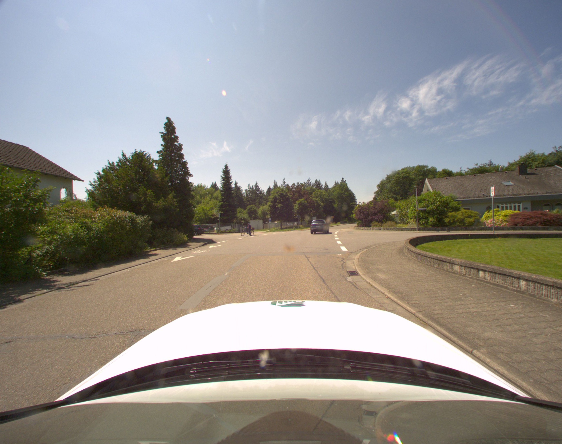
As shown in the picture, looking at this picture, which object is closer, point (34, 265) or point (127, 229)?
point (34, 265)

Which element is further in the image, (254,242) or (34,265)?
(254,242)

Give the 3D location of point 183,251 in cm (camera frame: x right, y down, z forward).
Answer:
(-611, 182, 1267)

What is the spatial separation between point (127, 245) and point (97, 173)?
8.11m

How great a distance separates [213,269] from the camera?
277 inches

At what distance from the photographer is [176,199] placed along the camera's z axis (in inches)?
719

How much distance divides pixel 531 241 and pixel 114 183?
24.8 metres

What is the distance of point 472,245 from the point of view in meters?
10.1

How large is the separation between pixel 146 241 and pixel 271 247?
697 cm

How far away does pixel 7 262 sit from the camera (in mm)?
6174

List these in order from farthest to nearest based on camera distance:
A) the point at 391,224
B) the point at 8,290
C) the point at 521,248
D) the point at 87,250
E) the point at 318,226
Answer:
1. the point at 391,224
2. the point at 318,226
3. the point at 521,248
4. the point at 87,250
5. the point at 8,290

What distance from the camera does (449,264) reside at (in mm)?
5490

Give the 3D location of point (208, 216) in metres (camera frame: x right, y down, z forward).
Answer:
(-14.66, -0.80, 40.35)

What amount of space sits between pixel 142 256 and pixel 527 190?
37688mm

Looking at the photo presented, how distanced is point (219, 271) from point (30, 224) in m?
5.71

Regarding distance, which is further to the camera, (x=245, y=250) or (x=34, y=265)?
(x=245, y=250)

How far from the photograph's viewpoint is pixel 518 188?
969 inches

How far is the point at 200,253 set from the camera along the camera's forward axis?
36.1 feet

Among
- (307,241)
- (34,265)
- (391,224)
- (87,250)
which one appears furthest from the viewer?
(391,224)

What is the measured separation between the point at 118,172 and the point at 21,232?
11439mm

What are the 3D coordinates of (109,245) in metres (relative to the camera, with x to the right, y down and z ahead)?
(-7.54, 1.03, 9.03)

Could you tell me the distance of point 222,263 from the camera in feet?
26.4

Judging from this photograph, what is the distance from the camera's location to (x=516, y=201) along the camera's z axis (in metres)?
23.8
